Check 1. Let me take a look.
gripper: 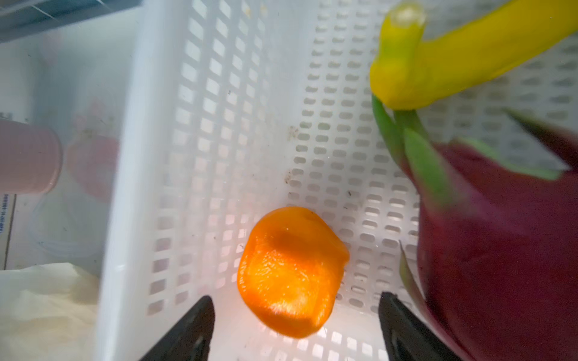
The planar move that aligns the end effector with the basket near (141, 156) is 6.7 cm to the left and 5.9 cm up.
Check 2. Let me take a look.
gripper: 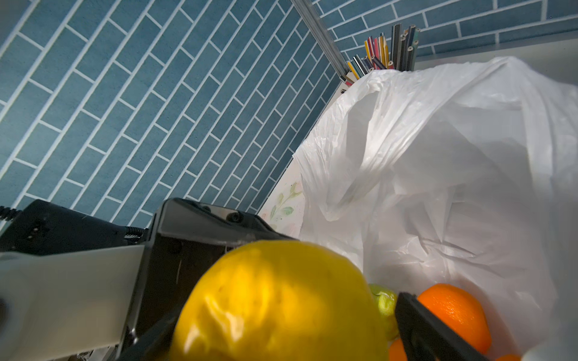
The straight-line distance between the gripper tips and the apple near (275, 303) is 3.6 cm.
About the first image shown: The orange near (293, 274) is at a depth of 11.9 cm.
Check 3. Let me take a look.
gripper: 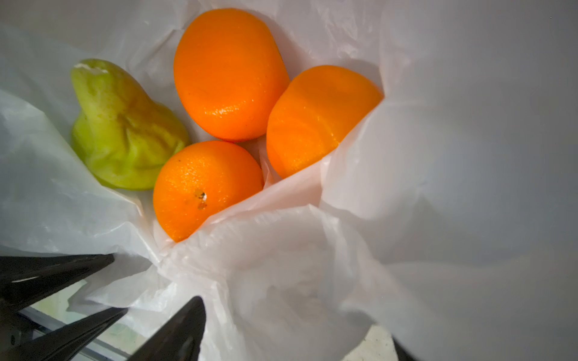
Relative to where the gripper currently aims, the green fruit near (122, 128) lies 10.2 cm to the left and 6.3 cm up.
